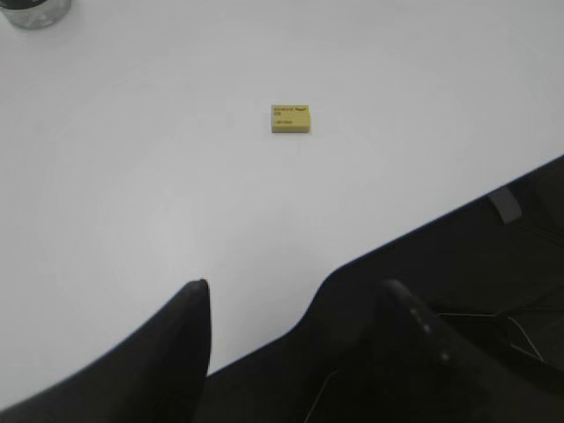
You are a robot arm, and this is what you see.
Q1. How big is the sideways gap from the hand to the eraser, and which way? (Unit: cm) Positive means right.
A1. 0.4

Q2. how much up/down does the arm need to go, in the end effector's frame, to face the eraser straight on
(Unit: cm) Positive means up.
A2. 0.4

